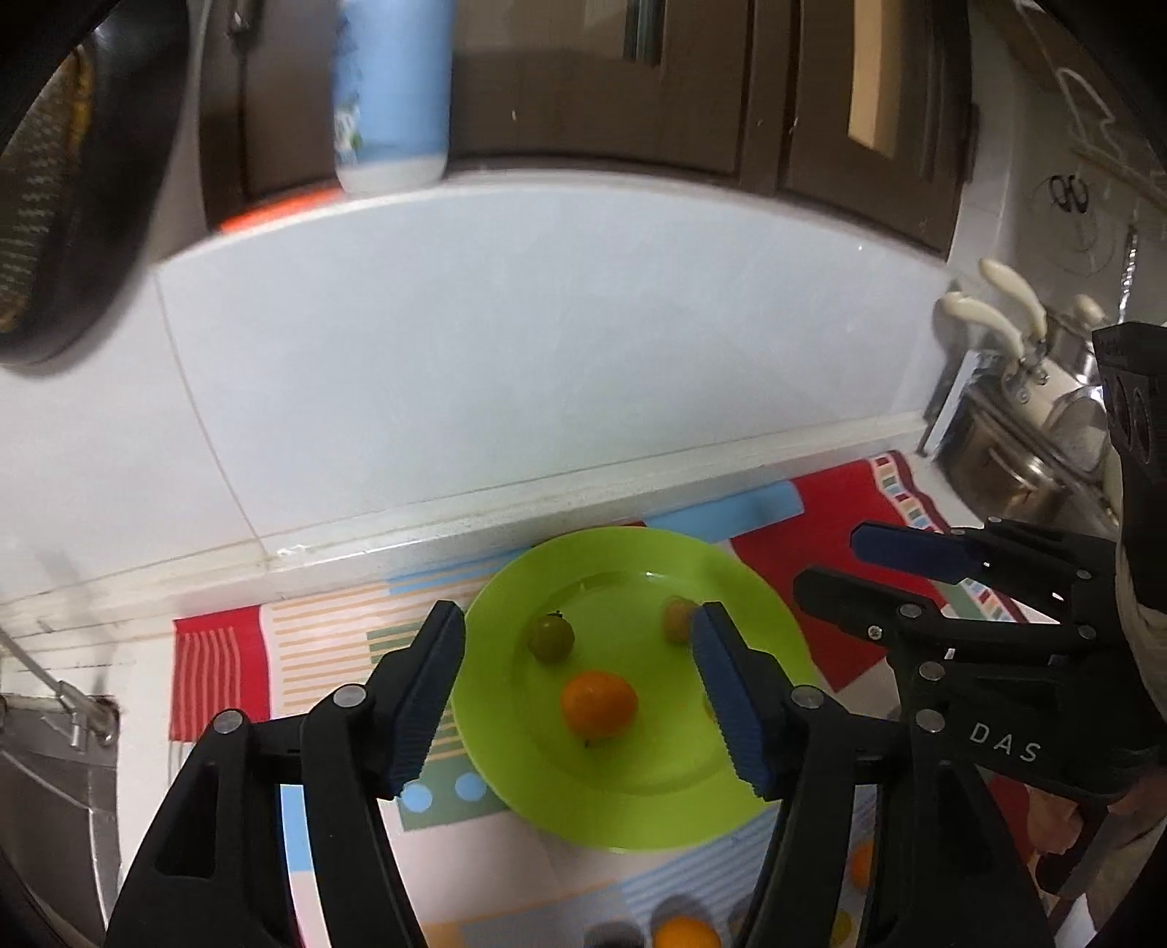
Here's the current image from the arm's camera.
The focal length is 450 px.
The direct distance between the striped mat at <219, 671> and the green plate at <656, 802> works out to 28.8 cm.
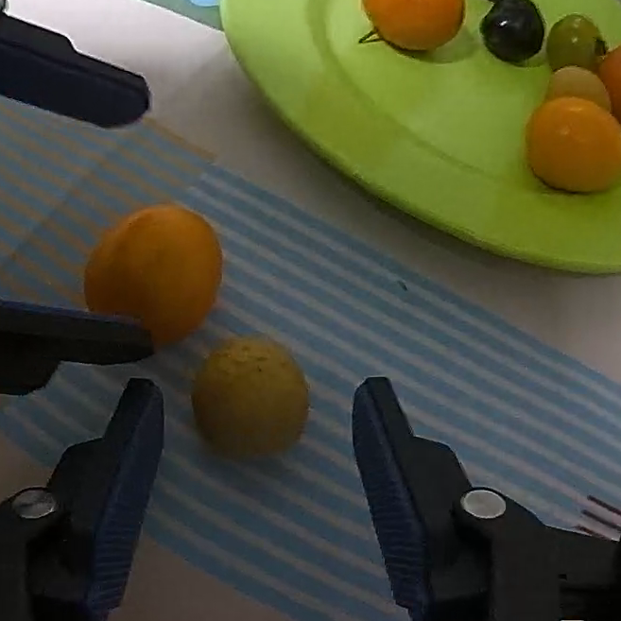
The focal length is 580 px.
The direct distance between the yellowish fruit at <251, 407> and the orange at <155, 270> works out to 3.6 cm.
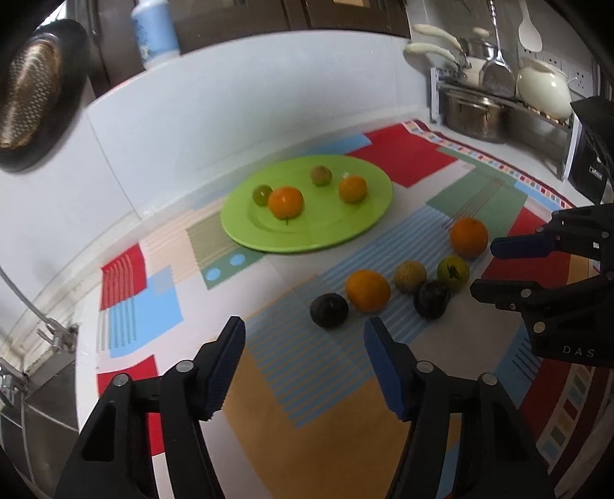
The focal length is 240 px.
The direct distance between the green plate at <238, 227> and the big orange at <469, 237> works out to 24.1 cm.
